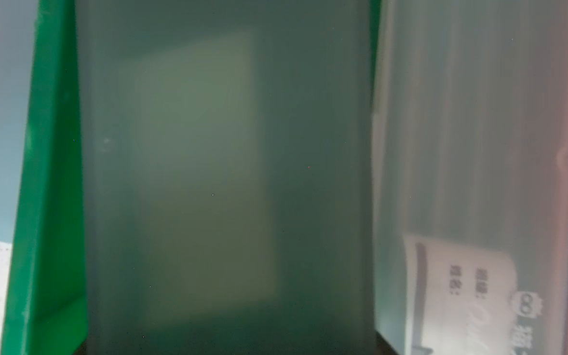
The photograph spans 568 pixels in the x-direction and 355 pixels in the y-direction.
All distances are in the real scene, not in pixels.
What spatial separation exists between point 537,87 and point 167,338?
16.1cm

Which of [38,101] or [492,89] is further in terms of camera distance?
[492,89]

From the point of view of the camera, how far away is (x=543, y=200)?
14.2 centimetres

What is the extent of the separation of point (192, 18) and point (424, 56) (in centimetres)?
10.5

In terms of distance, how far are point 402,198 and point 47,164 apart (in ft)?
0.464

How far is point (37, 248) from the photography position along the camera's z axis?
11.2 centimetres

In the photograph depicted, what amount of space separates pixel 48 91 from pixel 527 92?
18.9 centimetres

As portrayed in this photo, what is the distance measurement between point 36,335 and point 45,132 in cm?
7.2

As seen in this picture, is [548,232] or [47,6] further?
[548,232]

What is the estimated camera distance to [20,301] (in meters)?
0.111

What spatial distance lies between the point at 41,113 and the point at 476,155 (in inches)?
6.79

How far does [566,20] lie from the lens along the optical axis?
142mm

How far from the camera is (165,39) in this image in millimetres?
74

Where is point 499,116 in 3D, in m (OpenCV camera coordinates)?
(0.086, -0.023, 0.142)

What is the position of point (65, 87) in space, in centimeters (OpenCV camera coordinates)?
(-8.6, -3.3, 11.6)

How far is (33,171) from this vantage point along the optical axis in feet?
0.366

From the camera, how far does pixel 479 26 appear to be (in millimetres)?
142

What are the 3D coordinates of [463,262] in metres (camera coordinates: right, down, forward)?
(0.071, 0.032, 0.142)

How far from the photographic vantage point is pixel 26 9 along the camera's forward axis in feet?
0.475

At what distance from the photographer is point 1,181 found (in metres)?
0.147

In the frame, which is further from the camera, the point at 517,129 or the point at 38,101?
the point at 517,129
